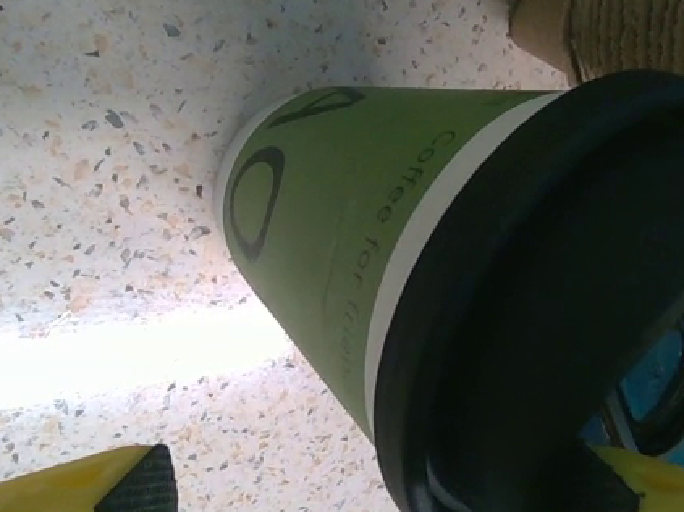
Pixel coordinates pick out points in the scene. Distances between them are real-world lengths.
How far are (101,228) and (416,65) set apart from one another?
10.7cm

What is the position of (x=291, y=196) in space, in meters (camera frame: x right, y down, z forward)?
(-0.010, -0.012, 0.128)

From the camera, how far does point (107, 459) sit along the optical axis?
84 mm

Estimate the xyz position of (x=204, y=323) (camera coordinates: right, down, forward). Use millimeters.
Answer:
(-41, 20, 189)

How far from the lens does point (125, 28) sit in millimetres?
152

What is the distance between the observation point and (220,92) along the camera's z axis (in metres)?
0.169

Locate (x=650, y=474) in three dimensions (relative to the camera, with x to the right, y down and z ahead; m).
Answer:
(0.039, 0.027, 0.078)

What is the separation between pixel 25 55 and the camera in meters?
0.143

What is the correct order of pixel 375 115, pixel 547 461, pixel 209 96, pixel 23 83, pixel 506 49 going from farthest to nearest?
1. pixel 506 49
2. pixel 209 96
3. pixel 23 83
4. pixel 375 115
5. pixel 547 461

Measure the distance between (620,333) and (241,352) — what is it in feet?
0.465

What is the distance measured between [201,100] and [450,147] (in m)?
0.093

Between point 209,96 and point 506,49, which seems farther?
point 506,49

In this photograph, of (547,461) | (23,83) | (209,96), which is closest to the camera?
(547,461)

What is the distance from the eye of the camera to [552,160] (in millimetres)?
81

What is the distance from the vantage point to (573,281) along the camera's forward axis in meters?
0.079

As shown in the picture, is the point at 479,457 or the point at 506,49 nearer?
the point at 479,457

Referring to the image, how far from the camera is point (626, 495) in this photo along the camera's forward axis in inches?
2.84

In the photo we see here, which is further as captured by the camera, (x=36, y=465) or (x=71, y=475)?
(x=36, y=465)

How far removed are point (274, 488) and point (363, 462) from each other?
1.49 inches

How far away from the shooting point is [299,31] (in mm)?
175

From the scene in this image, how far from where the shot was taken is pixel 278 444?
0.219 meters

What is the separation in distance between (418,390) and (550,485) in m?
0.021
